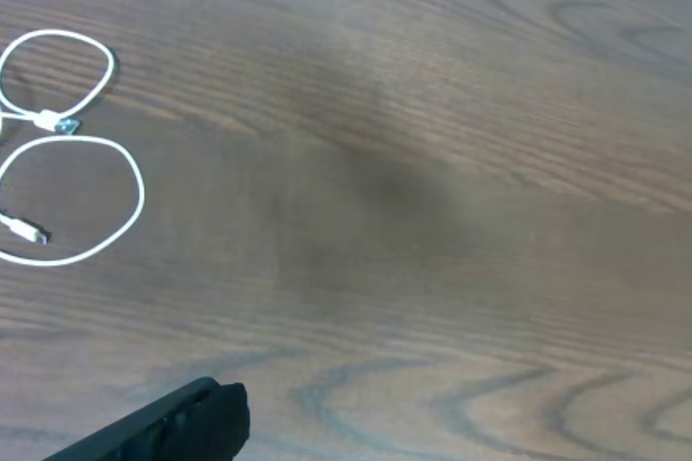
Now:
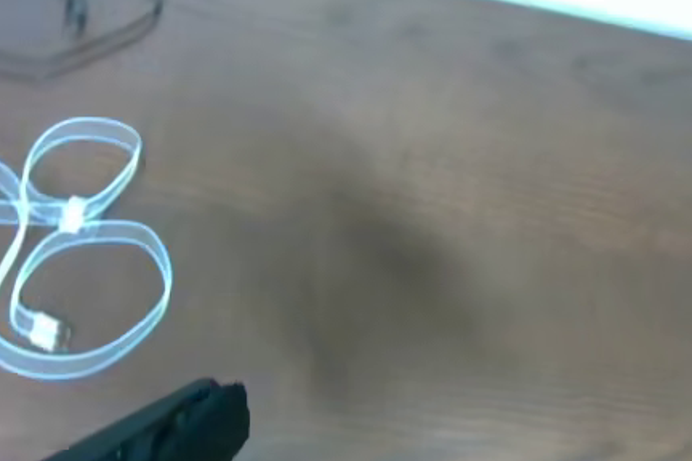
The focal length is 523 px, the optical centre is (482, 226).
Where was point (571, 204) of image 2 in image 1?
[533, 149]
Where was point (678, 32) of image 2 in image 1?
out of view
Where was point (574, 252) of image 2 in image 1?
[530, 195]
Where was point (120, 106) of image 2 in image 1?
[93, 10]
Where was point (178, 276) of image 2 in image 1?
[152, 187]
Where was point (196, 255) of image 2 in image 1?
[170, 168]
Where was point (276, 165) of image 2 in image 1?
[250, 86]
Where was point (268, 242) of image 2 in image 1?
[240, 162]
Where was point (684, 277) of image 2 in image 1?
[629, 228]
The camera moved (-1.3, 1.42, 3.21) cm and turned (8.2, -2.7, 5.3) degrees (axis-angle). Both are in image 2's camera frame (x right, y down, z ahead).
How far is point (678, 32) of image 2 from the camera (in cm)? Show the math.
Same point in image 1: out of view, so can't triangulate
Depth by eye ≈ 70.8 cm
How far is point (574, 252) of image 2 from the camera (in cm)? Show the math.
Same point in image 1: (530, 195)
Lens distortion: small
With the camera's turn undone = (530, 195) rotated by (-8.2, 2.7, -5.3) degrees = (555, 264)
Disparity in x = 555 - 574 = -19 px
Pixels from centre = 555 - 482 = 73 px
Depth = (focal length * move right - pixels from centre * move ahead) / disparity = (523 * (-1.3) - 73 * 3.21) / (-19) = (-679.9 - 234.33) / (-19) = -914.23 / (-19) = 48.1 cm
